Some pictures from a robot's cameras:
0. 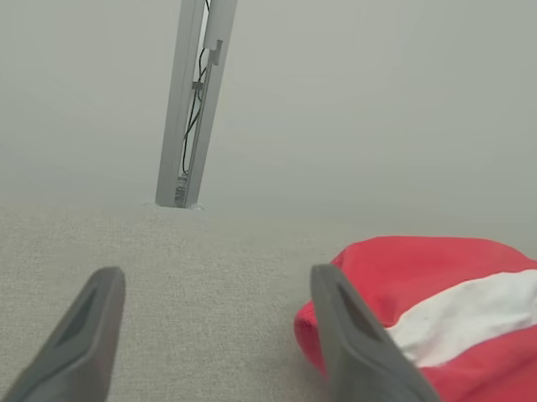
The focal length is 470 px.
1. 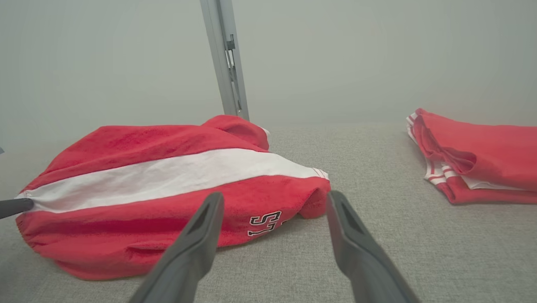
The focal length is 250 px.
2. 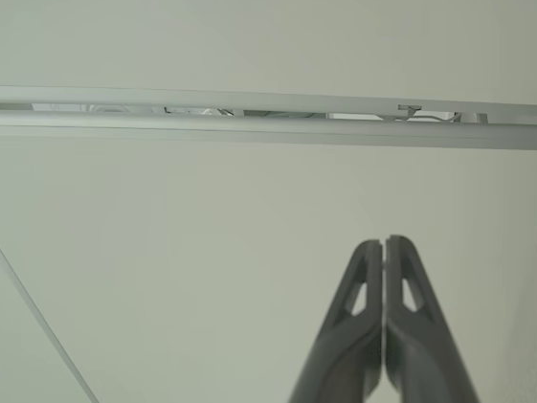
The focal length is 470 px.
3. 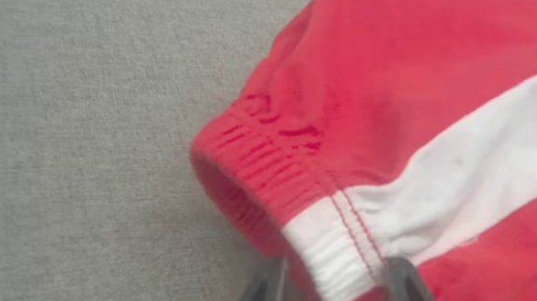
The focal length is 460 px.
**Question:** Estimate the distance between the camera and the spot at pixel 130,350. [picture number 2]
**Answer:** 1084 millimeters

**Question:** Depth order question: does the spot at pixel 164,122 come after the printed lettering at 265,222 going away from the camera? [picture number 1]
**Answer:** yep

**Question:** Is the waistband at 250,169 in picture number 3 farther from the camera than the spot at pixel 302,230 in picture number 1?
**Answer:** nope

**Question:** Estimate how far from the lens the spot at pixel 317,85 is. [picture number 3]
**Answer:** 126 millimeters

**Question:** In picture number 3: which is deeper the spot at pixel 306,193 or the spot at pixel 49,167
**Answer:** the spot at pixel 49,167

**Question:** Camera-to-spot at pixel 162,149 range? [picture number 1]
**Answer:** 234 millimeters

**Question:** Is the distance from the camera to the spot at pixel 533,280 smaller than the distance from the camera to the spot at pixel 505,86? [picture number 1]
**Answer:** yep

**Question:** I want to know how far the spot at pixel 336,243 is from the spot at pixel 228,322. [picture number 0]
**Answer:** 186 millimeters

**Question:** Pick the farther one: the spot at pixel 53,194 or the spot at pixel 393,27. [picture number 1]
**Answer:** the spot at pixel 393,27

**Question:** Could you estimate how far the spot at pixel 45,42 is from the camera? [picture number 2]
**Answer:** 722 millimeters

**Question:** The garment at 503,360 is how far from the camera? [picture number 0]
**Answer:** 237 millimeters

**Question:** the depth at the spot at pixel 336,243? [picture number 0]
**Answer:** 452 millimeters

